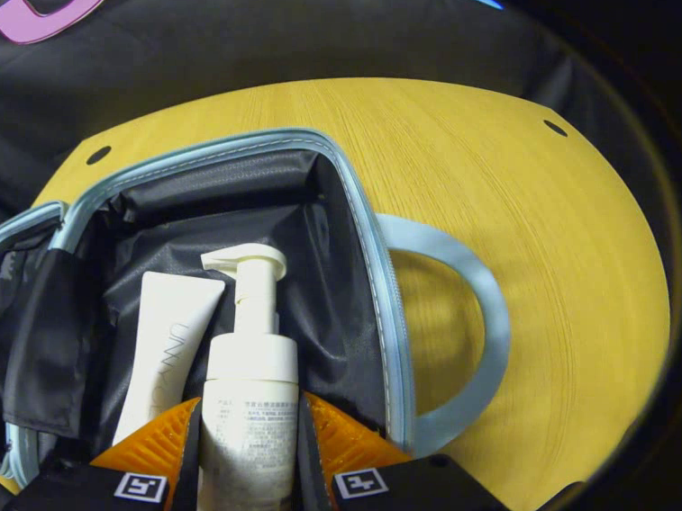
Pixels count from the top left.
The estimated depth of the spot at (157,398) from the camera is 11.8 cm.
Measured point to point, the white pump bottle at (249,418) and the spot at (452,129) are 41.3 cm apart.
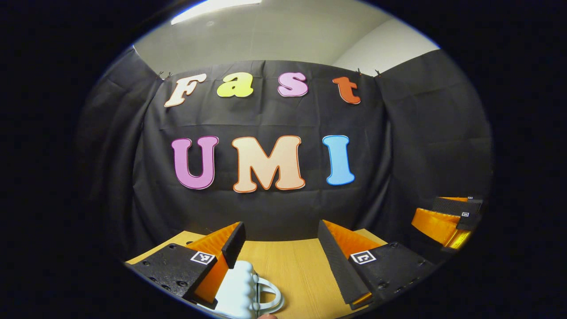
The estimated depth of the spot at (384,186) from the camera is 71.3 cm.
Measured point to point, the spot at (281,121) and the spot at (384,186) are 76.4 cm apart.
